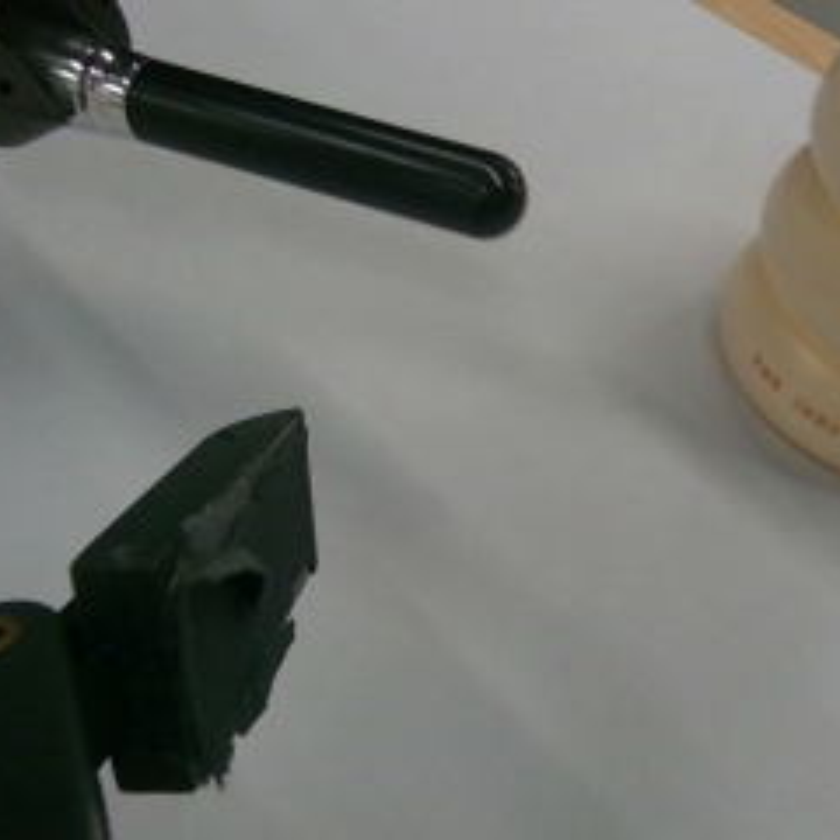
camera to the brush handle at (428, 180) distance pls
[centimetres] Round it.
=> about 14cm
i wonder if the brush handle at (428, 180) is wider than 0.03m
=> no
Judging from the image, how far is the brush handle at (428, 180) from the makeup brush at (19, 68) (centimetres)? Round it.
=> about 8cm
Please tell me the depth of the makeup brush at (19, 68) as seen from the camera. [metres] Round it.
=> about 0.14m
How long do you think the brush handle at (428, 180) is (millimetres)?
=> about 80mm
